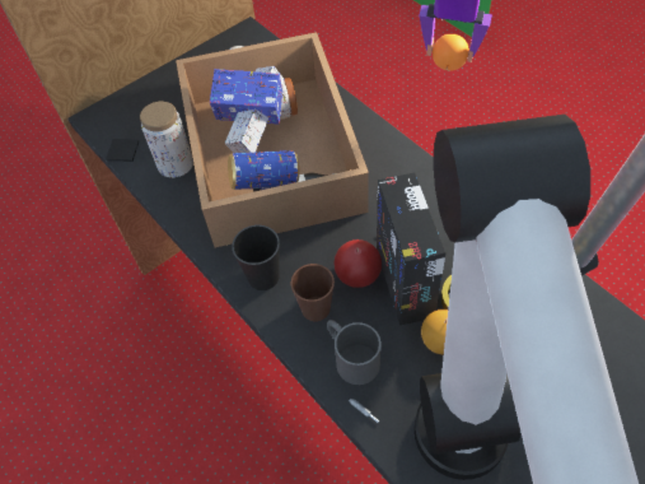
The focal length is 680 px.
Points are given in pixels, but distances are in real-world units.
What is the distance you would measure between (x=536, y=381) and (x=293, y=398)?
1.289 metres

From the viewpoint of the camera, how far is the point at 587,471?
0.537 meters

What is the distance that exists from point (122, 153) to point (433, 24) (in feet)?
2.305

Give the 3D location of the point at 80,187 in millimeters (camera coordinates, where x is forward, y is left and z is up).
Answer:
(2236, 796, 178)

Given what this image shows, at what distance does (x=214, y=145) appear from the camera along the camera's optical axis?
1.416 m

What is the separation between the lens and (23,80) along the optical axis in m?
2.543

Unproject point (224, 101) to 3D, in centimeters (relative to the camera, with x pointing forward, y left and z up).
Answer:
(129.0, 18.7, 26.9)

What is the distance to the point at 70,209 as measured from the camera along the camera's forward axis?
218.7 centimetres

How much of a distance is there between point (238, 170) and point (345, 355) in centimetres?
37.3

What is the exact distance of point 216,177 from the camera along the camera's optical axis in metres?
1.367

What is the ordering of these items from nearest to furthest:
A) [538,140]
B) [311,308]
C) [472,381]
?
[538,140] → [472,381] → [311,308]

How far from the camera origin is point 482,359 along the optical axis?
31.47 inches

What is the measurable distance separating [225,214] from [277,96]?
26.8cm

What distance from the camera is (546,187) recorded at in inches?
23.27

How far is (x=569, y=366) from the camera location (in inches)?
21.92

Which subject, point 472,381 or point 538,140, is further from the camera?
point 472,381

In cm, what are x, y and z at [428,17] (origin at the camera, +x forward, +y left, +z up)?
(106.2, -16.7, 35.6)

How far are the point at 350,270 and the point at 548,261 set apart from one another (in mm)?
596

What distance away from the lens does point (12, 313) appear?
6.508 feet

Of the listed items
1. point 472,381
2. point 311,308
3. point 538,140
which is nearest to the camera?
point 538,140

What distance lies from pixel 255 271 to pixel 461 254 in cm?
51.9
